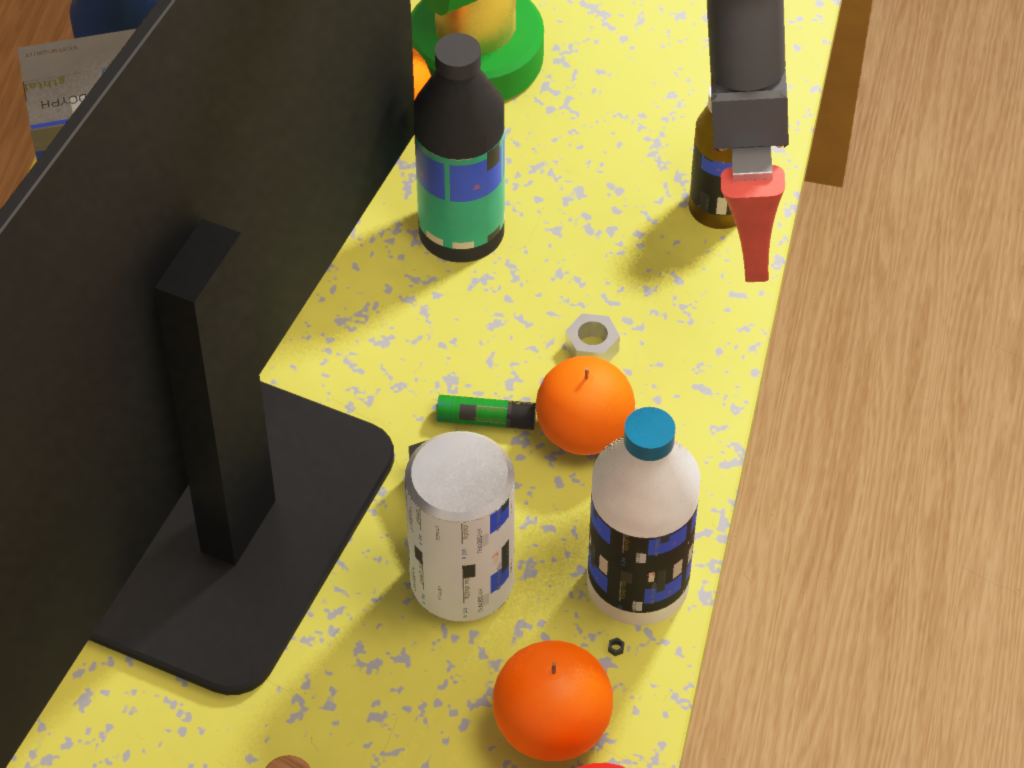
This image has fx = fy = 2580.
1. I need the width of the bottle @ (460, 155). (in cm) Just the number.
6
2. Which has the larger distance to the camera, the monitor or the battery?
battery
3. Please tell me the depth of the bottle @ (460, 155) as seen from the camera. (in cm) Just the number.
171
